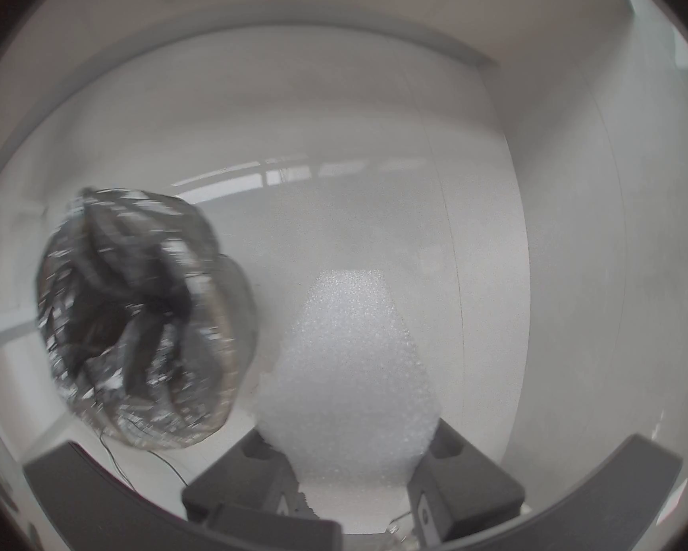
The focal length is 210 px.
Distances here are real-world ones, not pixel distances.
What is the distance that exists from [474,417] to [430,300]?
60.5 centimetres

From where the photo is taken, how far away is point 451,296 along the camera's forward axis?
1.789ft

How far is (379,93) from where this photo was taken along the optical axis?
1.434ft

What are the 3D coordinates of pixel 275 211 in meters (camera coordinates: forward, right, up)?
(0.391, -0.137, 0.128)

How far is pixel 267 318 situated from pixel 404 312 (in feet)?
1.050

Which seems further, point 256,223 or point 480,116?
point 480,116

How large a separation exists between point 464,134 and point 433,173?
0.806ft

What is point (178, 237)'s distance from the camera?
0.400ft

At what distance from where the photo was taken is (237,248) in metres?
0.372

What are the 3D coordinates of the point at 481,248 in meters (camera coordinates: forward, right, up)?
(0.579, 0.438, 0.089)

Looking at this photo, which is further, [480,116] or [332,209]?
[480,116]

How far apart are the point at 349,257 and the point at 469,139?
0.593 m

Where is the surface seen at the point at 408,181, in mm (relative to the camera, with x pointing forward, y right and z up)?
(480, 161, 236)

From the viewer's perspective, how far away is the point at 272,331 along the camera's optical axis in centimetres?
39.8

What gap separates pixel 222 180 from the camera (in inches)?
13.83

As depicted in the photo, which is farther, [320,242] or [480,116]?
[480,116]

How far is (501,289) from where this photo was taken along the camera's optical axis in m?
0.630

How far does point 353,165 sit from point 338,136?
8.0cm

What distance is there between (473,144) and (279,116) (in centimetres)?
61.7

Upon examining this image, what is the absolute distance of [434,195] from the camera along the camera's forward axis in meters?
0.508

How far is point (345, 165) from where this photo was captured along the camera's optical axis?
0.427 m
